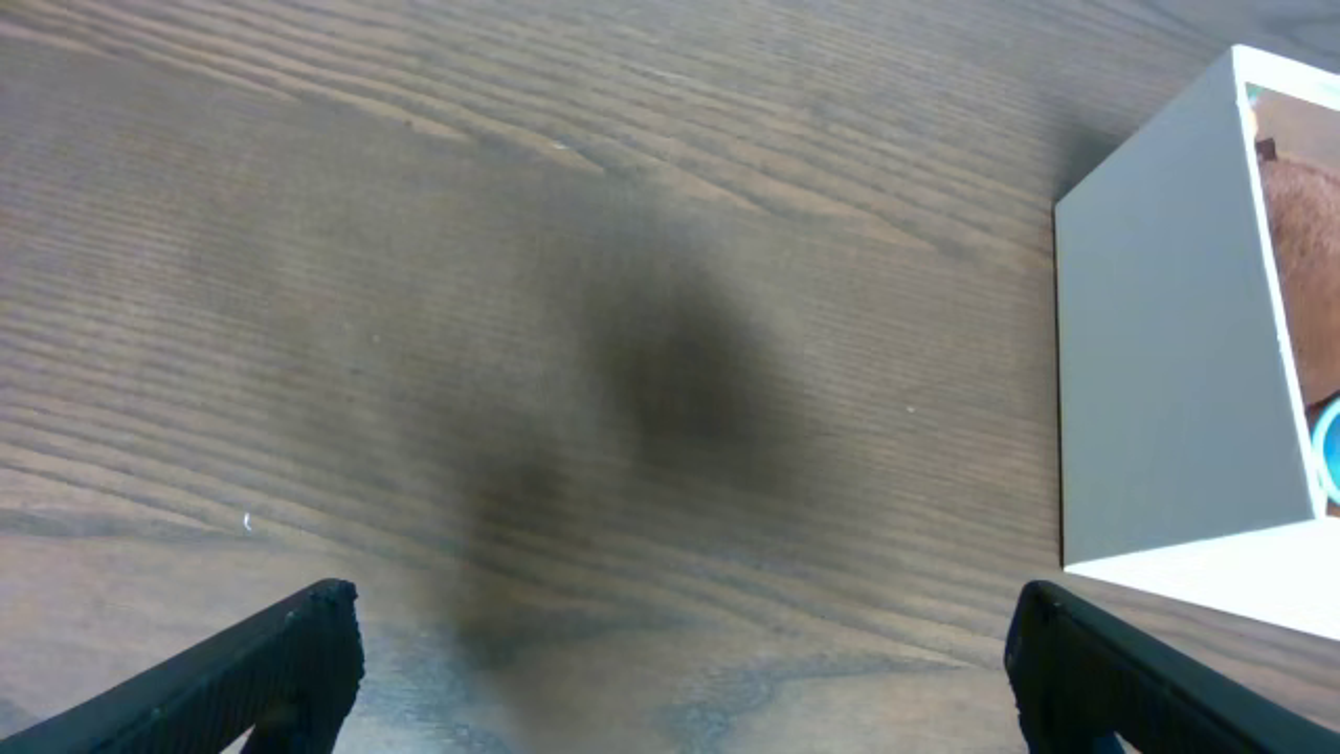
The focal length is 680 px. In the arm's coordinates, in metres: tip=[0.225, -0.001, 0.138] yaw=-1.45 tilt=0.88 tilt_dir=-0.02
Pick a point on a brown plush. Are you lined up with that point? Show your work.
Brown plush: pixel (1301, 185)
Where the gripper would land if lowered straight down: (592, 652)
Error right in the image ≈ 0.244 m
Error up in the image ≈ 0.161 m
Image right, in the arm's axes = (cos(yaw), sin(yaw)) = (cos(-1.45), sin(-1.45)) = (0.121, -0.993)
Image up, in the arm's axes = (-sin(yaw), cos(yaw)) = (0.993, 0.121)
Move = error right × image right + error up × image up = 0.244 × (0.121, -0.993) + 0.161 × (0.993, 0.121) = (0.189, -0.223) m
New position = tip + move = (0.225, -0.001) + (0.189, -0.223) = (0.414, -0.224) m
Distance to move = √(0.189² + (-0.223)²) = 0.292 m
Lined up (within 0.02 m)? 0.292 ≥ 0.02, so no
